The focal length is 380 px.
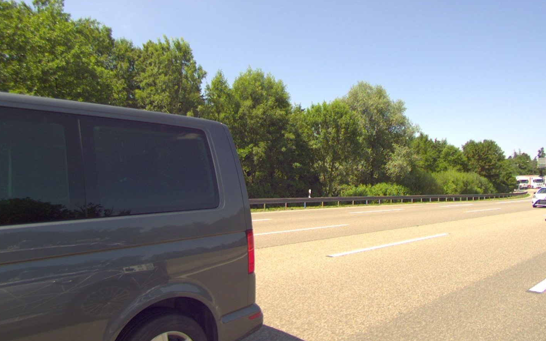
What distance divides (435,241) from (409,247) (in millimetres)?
1506

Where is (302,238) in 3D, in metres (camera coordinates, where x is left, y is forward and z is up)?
(-0.79, 10.53, -1.81)

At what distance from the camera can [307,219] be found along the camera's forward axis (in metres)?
17.2

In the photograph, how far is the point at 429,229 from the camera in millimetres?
13160

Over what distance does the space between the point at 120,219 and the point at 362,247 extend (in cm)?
772

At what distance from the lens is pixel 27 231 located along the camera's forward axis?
1.77m

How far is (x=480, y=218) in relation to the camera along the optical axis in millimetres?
17813

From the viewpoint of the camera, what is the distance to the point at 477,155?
74.4m

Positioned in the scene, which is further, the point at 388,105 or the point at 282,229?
the point at 388,105

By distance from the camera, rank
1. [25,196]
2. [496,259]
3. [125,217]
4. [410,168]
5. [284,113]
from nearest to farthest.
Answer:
[25,196] < [125,217] < [496,259] < [284,113] < [410,168]

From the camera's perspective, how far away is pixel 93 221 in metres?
1.95

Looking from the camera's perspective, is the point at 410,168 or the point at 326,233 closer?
the point at 326,233

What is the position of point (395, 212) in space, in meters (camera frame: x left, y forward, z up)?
(-6.61, 21.32, -2.24)

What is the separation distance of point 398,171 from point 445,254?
1664 inches

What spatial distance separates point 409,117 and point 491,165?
30.8m

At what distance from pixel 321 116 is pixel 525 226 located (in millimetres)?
23701

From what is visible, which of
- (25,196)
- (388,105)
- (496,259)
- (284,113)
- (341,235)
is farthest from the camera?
(388,105)

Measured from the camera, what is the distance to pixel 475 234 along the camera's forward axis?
12011 millimetres

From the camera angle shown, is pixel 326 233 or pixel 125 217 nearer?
pixel 125 217

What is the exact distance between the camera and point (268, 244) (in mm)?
9498

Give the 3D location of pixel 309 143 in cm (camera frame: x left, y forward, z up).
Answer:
(-335, 3598, 245)

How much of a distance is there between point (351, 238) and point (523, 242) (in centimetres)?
439

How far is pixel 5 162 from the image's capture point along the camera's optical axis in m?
1.72
